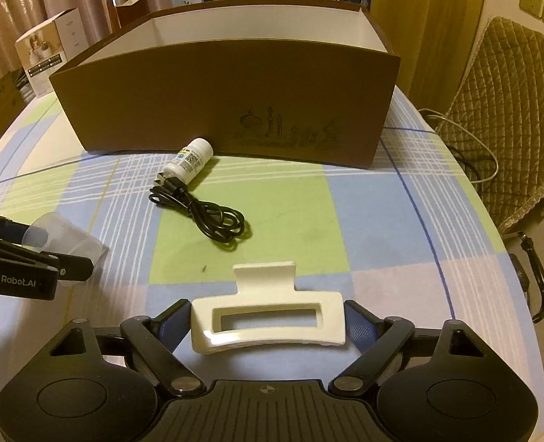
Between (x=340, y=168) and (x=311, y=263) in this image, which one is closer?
(x=311, y=263)

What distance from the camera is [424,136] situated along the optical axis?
0.953 ft

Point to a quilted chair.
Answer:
(508, 130)

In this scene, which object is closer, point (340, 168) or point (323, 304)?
point (323, 304)

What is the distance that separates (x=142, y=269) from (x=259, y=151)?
0.15 meters

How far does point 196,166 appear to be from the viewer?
23.9 centimetres

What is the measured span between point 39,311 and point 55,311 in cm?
2.3

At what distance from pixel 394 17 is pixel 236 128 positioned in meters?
0.64

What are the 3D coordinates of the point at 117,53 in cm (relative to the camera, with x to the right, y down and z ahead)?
(-21.5, -24.3, 29.6)

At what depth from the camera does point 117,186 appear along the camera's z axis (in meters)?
0.25

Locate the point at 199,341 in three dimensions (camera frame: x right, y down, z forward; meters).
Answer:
(-0.036, 0.059, 0.123)

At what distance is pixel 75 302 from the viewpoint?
0.18 m

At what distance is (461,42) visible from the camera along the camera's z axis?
0.56 m

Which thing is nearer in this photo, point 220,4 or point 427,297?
point 427,297

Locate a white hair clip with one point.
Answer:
[267,320]

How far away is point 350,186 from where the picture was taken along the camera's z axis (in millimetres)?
240

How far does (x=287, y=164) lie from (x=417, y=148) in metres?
0.15

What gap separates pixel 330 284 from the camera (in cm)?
18.4

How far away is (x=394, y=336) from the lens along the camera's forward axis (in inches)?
3.10
